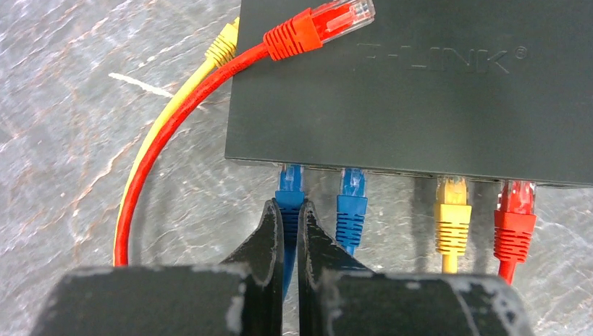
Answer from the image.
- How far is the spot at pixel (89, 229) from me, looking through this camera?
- About 0.186 meters.
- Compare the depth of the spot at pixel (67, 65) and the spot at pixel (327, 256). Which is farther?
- The spot at pixel (67, 65).
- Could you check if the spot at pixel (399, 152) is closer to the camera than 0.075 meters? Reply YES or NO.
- NO.
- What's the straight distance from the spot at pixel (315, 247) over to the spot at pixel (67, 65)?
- About 0.203 meters.
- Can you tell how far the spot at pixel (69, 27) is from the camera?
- About 0.199 meters.
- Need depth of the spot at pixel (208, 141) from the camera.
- About 0.179 meters.
